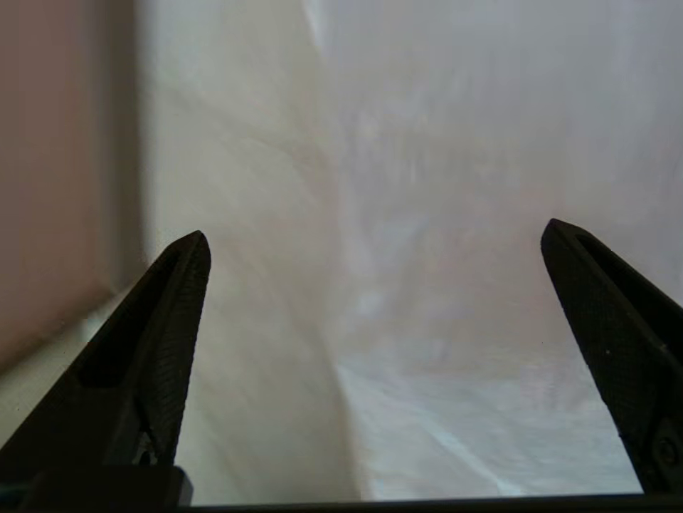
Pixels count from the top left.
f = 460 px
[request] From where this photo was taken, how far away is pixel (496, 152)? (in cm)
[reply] 24.2 centimeters
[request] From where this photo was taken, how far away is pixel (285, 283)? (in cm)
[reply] 36.4 centimeters
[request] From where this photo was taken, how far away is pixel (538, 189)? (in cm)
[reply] 25.0 centimeters
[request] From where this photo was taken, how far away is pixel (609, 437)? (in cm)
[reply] 32.4 centimeters
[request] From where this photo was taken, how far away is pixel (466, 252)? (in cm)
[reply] 29.3 centimeters
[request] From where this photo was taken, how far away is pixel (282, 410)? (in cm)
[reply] 46.4 centimeters
